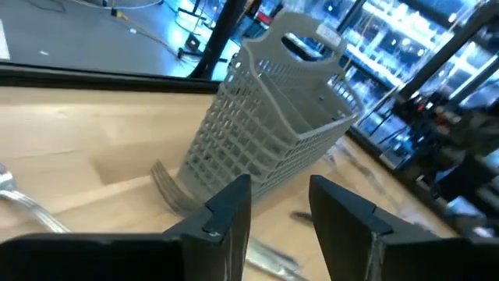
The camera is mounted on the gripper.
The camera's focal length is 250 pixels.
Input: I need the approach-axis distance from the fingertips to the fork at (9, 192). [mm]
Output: Around 66 mm to go.
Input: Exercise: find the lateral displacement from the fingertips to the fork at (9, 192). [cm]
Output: 19 cm left, approximately.
